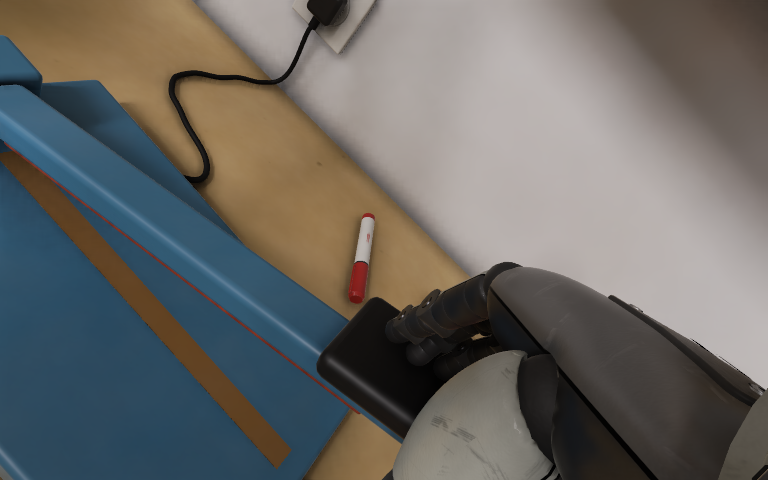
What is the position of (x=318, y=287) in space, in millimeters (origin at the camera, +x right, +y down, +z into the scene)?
(-68, 50, 421)

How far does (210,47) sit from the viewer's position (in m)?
0.530

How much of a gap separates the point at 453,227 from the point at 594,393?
1.802ft

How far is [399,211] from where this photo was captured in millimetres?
603

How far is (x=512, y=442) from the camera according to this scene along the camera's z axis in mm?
67

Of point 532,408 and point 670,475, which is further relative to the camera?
point 532,408

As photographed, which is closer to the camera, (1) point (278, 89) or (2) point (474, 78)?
(2) point (474, 78)

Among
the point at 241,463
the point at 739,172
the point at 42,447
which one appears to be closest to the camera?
the point at 42,447

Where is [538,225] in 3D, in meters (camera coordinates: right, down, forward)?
(0.213, -0.020, 0.556)

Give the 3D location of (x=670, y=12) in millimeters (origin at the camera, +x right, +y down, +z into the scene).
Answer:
(285, -227, 401)

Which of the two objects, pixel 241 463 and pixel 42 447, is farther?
pixel 241 463

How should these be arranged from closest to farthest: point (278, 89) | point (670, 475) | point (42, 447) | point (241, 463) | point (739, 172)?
point (670, 475), point (42, 447), point (241, 463), point (739, 172), point (278, 89)

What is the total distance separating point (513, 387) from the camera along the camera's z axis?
0.232 ft

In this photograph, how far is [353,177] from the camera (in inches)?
22.63

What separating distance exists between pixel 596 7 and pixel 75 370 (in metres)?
0.542

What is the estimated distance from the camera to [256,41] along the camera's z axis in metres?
0.566

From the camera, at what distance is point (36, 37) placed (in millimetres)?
371

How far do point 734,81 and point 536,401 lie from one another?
0.512 m

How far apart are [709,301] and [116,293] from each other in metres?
0.658

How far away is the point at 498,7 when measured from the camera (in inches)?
17.66

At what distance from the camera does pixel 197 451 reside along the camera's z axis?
9.71 inches

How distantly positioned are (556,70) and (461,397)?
0.480 m

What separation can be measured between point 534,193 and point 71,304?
49.8 cm
